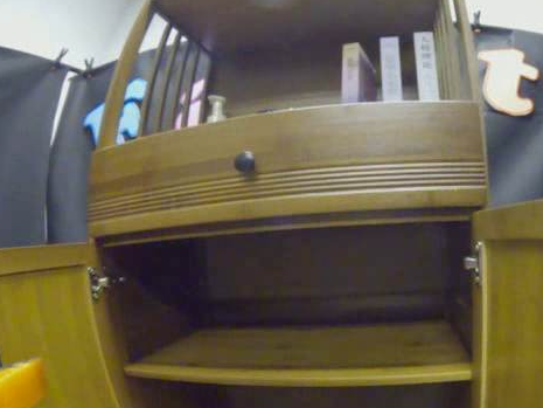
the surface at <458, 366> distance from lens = 38 cm
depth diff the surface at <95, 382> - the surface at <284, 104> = -42 cm
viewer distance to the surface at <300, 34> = 85 cm
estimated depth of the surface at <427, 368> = 40 cm
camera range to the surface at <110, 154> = 54 cm
